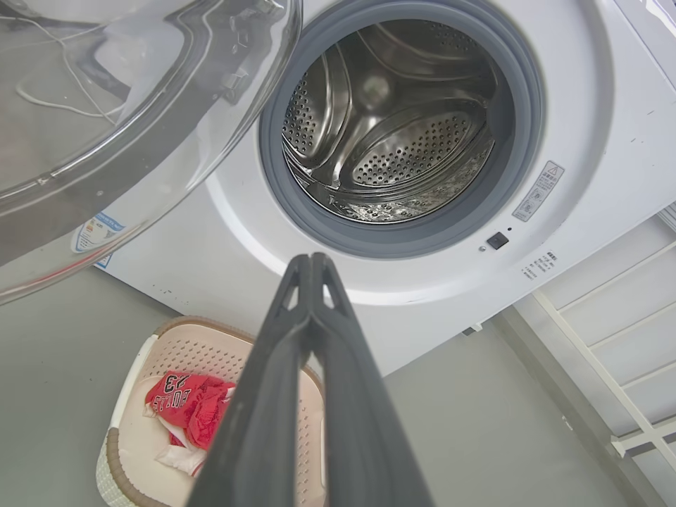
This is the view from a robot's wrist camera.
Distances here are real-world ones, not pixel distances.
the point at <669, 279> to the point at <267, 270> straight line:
1.801 m.
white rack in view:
Yes.
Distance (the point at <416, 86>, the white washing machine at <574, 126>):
0.378 m.
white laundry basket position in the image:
<129, 393>
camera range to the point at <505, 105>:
0.414 m.
